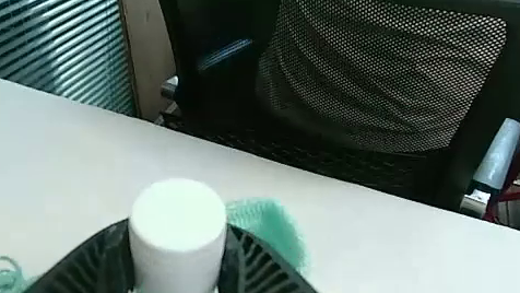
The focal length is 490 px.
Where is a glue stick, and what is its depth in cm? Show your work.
Location: (178, 213)
Edges: (134, 262), (222, 253)
Span in the image = √((222 − 134)² + (262 − 253)²) = 88 px
True span ≈ 2.2 cm
Depth = focal length × true span / span in the image = 490 × 2.2 / 88 = 12.2 cm
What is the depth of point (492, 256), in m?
0.42
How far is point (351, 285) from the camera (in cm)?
39.1
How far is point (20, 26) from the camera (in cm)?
94.2
